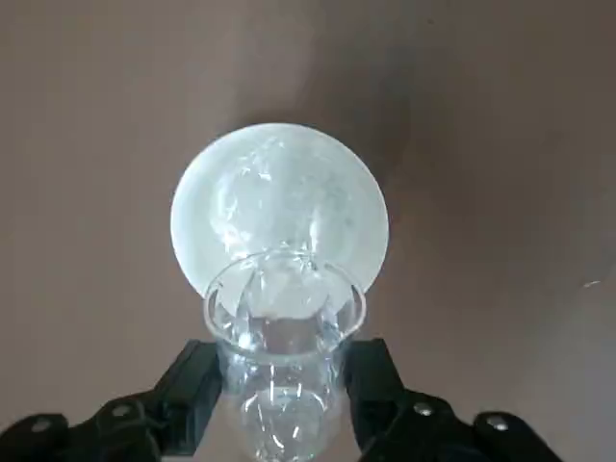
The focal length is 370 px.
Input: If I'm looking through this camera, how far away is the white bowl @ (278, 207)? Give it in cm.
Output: I'd say 23 cm.
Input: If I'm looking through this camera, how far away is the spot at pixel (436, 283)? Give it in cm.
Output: I'd say 26 cm.
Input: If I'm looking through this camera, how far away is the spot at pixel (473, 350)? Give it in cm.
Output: I'd say 28 cm.
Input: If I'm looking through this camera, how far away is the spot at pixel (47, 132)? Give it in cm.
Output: I'd say 23 cm.
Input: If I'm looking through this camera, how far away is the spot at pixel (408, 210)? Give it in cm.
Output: I'd say 24 cm.
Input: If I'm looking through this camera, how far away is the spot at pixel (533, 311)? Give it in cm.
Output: I'd say 27 cm.
